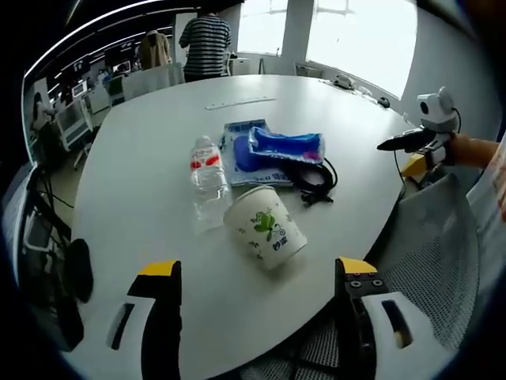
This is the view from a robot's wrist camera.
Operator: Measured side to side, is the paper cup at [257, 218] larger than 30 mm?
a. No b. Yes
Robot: b
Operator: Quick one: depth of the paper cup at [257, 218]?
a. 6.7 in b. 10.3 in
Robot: a
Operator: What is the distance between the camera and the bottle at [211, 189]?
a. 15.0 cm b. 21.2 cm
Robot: b
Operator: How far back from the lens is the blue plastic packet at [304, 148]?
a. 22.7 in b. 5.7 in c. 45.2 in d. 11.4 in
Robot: d
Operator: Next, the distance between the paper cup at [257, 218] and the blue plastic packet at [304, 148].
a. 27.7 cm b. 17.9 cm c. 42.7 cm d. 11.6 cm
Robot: b
